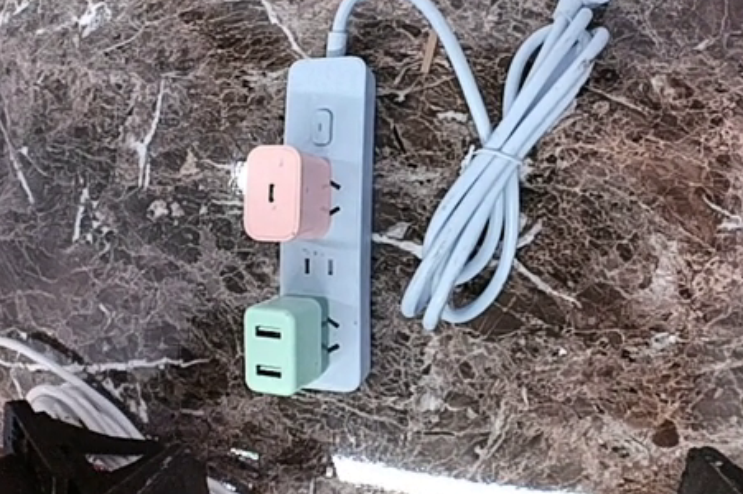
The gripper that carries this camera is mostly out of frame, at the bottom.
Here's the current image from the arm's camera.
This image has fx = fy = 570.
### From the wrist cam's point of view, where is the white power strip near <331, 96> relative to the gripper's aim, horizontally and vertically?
Left: 5.8 centimetres; up: 1.3 centimetres

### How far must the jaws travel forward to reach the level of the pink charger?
Approximately 15.8 centimetres

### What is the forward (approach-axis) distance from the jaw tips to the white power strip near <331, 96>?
Approximately 21.7 centimetres

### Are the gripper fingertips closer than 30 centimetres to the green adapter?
Yes

